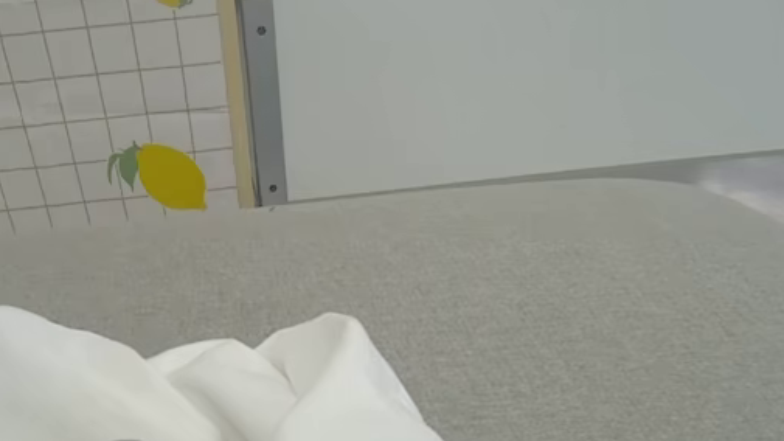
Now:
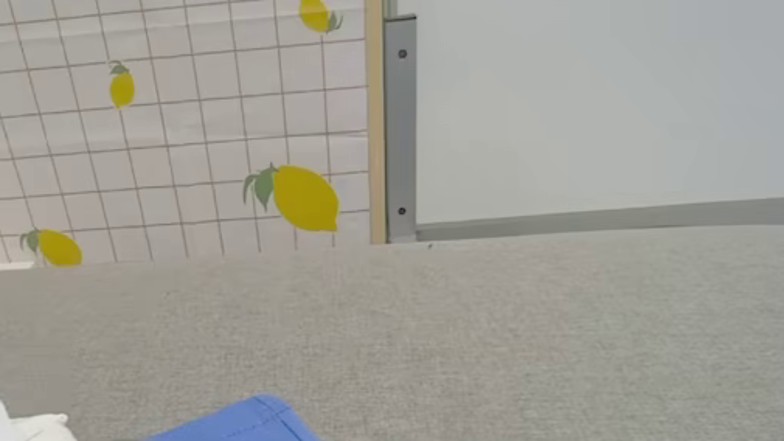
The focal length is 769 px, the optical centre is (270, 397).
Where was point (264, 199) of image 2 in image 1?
[130, 179]
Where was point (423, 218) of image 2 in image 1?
[294, 195]
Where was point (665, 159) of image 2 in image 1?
[517, 130]
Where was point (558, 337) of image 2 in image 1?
[379, 285]
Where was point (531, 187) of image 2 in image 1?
[395, 161]
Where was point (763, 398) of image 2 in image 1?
[561, 329]
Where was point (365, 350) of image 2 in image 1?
[195, 306]
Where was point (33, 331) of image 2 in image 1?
out of view
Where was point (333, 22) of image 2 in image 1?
out of view
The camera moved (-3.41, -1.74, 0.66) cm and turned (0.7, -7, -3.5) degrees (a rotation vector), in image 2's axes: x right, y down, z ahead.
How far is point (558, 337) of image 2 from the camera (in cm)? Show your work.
Match in image 1: (379, 285)
Lens distortion: small
Without the rotation = (379, 285) rotated by (-0.7, 7, 3.5) degrees = (483, 302)
Shift in x = 483 − 558 = -75 px
Pixels from centre = 483 − 270 = 213 px
Depth = (focal length × move right − pixels from centre × move ahead) / shift = (769 × (-3.41) − 213 × 0.66) / (-75) = (-2622.29 − 140.58) / (-75) = -2762.87 / (-75) = 36.8 cm
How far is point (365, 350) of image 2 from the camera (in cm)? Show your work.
Match in image 1: (195, 306)
Lens distortion: small
Without the rotation = (195, 306) rotated by (-0.7, 7, 3.5) degrees = (295, 314)
Shift in x = 295 − 365 = -70 px
Pixels from centre = 295 − 270 = 25 px
Depth = (focal length × move right − pixels from centre × move ahead) / shift = (769 × (-3.41) − 25 × 0.66) / (-70) = (-2622.29 − 16.5) / (-70) = -2638.79 / (-70) = 37.7 cm
